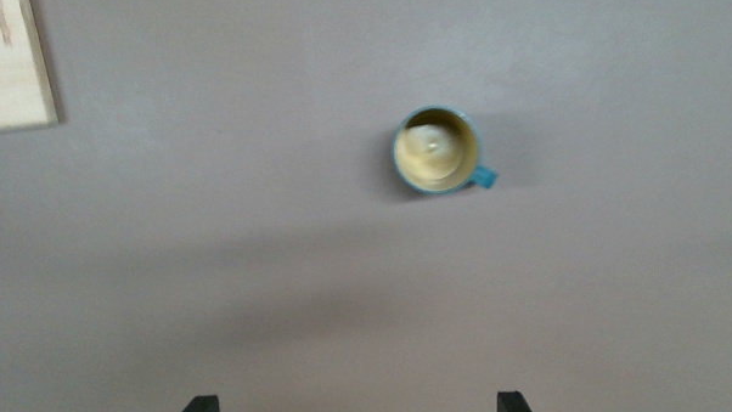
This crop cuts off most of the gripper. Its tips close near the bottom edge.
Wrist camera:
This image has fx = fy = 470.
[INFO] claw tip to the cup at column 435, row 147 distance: 40.2 cm
